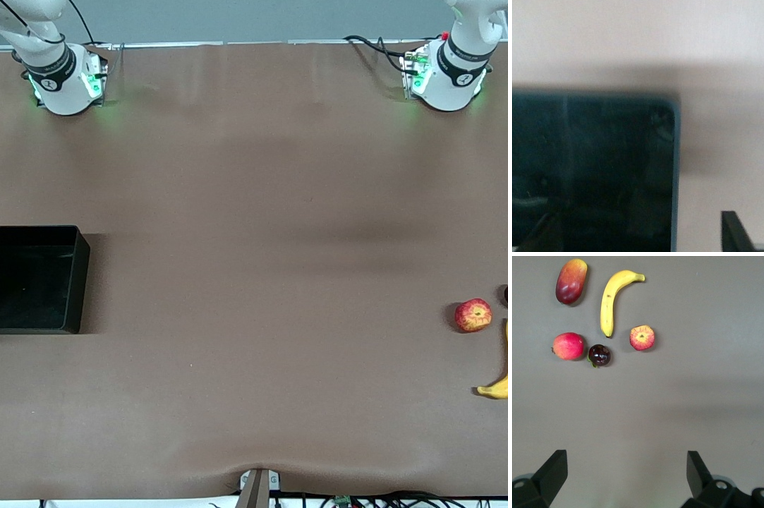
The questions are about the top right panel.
From the fingertips, how far forward (along the gripper axis) is the black tray at column 607, row 179? 0.157 metres.
Q: lateral offset of the black tray at column 607, row 179 from the end effector's fingertips. 0.047 metres left.
